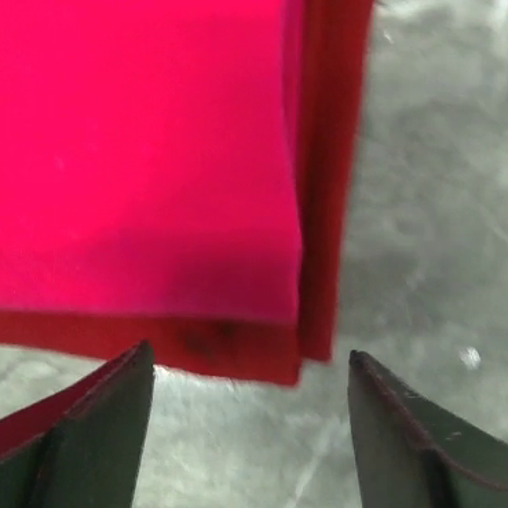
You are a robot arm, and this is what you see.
The camera sees the cloth at (226, 347) at a depth of 7 inches.
